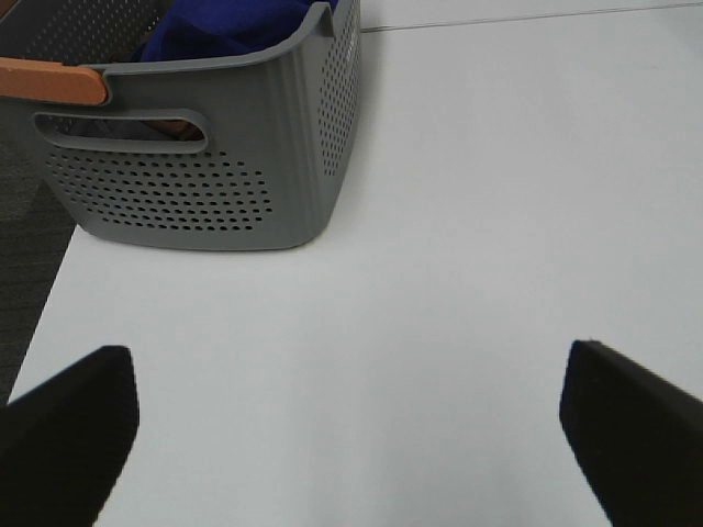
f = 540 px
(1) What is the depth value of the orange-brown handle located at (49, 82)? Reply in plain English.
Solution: Maybe 32.6cm.
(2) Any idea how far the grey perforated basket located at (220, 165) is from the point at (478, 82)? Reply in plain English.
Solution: 34.0cm
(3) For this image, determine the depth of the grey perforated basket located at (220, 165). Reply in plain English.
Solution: Approximately 37.9cm.
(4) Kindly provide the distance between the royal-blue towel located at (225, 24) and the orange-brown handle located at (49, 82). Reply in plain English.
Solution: Approximately 23.5cm.
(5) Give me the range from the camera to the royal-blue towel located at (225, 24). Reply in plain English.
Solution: Close to 52.3cm.
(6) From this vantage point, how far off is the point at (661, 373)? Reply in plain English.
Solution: It's 36.7cm away.
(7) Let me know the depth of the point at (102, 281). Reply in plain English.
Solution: The camera is 45.3cm from the point at (102, 281).
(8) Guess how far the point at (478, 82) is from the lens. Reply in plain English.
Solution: 59.8cm or so.
